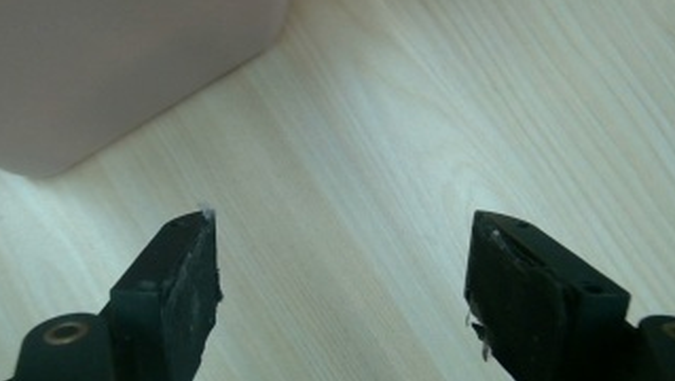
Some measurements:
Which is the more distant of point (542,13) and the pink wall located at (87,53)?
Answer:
point (542,13)
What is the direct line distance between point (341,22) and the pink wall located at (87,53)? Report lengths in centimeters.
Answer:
13.7 centimetres
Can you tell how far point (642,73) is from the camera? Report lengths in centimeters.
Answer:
27.6 centimetres
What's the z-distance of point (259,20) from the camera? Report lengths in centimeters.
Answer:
19.8 centimetres
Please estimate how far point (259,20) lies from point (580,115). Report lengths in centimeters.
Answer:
18.2 centimetres
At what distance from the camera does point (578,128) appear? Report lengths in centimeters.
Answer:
26.2 centimetres
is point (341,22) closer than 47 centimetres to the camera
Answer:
yep
